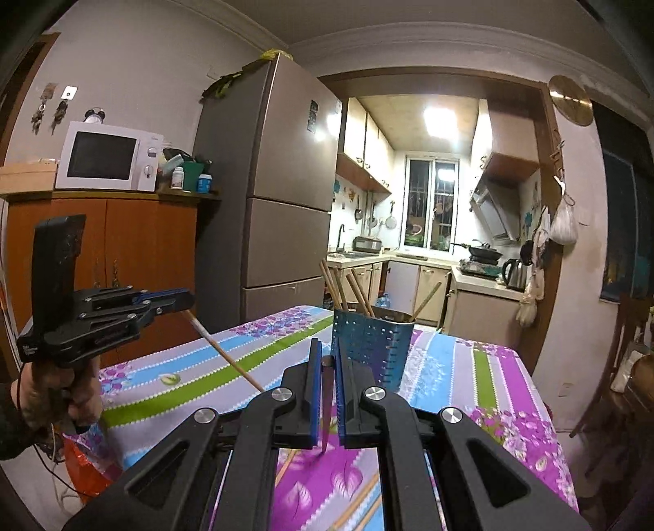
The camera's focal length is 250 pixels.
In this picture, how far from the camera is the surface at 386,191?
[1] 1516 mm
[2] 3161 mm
2
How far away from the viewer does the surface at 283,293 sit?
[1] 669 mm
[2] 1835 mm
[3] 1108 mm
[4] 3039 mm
3
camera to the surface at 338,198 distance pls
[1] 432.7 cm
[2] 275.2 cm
2
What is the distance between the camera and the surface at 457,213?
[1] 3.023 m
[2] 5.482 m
1
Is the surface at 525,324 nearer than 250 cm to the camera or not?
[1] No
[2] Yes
2
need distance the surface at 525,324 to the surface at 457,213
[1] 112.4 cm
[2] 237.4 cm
2
